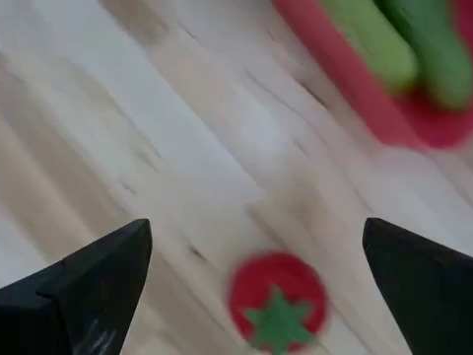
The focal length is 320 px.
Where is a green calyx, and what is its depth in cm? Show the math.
Location: (278, 319)
Opposite edges: (249, 308), (311, 339)
Apparent span = √((311 − 249)² + (339 − 308)²) = 69 px
True span ≈ 4.0 cm
Distance = focal length × true span ÷ apparent span = 320 × 4.0 ÷ 69 = 18.6 cm
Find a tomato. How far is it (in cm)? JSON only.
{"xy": [274, 275], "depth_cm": 20.2}
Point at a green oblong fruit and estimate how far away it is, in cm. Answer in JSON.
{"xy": [364, 25], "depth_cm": 20.7}
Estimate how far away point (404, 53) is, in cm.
20.7
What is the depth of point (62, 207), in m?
0.265
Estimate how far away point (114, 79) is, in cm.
26.4
